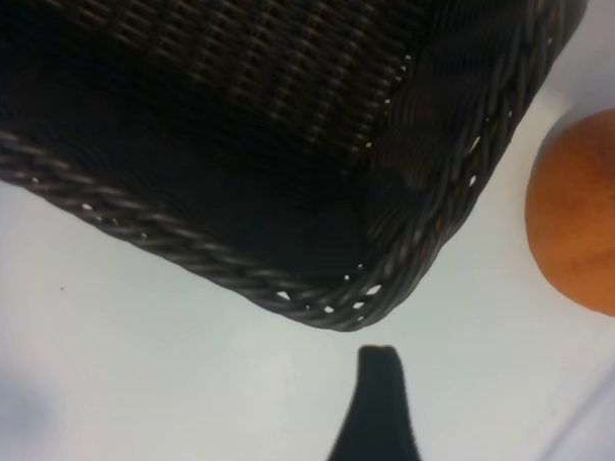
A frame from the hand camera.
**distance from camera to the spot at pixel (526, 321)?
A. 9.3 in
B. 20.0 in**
A.

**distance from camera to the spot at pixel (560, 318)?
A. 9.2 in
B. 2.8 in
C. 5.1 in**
A.

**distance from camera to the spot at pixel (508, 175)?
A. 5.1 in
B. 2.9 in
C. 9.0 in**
C.

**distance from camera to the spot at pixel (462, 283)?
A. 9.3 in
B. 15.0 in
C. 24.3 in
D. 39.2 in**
A.

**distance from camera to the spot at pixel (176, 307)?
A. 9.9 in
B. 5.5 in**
A.

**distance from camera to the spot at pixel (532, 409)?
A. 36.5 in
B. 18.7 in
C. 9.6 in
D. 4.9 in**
C.

